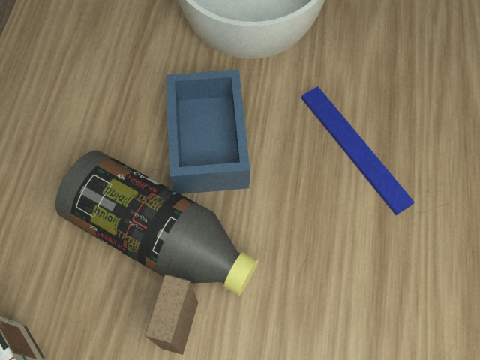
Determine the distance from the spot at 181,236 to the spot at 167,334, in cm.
7.2
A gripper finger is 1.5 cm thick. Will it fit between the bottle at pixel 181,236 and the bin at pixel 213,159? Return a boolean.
false
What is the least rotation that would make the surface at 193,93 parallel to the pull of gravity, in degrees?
0
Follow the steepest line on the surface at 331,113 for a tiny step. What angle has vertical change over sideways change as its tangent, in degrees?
0
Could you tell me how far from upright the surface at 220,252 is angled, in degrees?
59
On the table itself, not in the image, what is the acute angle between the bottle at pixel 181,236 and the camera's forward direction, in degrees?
60
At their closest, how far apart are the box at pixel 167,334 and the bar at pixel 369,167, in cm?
18.1
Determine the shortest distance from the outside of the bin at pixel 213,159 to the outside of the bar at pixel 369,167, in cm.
5.8
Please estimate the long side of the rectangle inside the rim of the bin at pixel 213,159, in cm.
8.4
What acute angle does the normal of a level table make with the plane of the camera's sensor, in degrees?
66
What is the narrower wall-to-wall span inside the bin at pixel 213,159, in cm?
5.0
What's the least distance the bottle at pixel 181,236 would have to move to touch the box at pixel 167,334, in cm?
0.5
